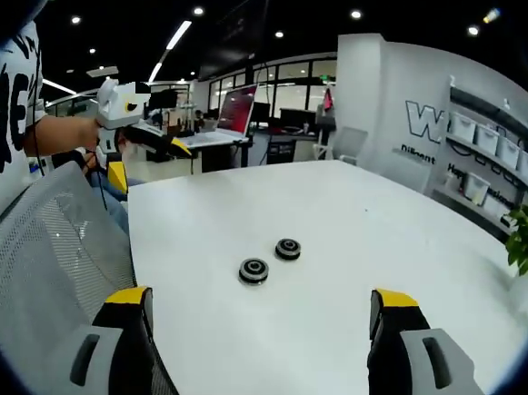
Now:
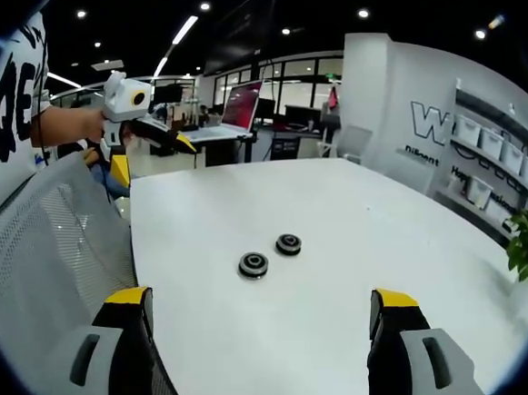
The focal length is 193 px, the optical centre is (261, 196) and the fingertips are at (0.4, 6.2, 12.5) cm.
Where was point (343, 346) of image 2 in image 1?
[345, 346]
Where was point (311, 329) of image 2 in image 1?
[312, 331]
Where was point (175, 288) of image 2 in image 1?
[175, 294]
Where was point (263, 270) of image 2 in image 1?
[263, 276]
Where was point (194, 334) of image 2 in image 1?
[196, 339]
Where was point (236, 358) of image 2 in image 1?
[239, 362]
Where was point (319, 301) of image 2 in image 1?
[319, 304]
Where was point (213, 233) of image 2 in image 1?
[211, 239]
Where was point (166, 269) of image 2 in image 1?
[166, 274]
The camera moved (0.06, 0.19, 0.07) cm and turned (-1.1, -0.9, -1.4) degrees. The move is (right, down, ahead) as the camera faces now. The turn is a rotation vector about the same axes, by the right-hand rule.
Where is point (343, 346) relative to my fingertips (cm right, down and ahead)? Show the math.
In image 1: (345, 346)
Lens distortion: too large to triangulate
Depth by eye: about 16.4 cm
Right of the camera: about 9.9 cm
Down from the camera: about 18.1 cm
From the fingertips = (right, down, depth) - fingertips = (9.9, 18.1, 16.4) - (0.4, 6.2, 12.5) = (9.5, 11.9, 3.9) cm
Between the fingers? no
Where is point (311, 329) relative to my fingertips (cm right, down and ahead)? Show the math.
In image 1: (312, 331)
Lens distortion: too large to triangulate
Depth by eye: about 19.0 cm
Right of the camera: about 6.1 cm
Down from the camera: about 16.3 cm
From the fingertips = (right, down, depth) - fingertips = (6.1, 16.3, 19.0) - (0.4, 6.2, 12.5) = (5.7, 10.1, 6.5) cm
Between the fingers? no
